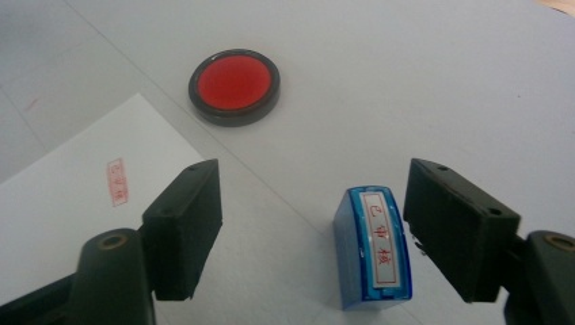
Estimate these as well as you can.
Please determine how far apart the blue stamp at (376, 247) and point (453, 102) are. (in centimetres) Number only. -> 15.9
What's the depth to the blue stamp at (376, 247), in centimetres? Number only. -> 11.4
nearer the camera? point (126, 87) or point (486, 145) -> point (486, 145)
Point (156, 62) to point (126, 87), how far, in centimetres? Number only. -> 3.3
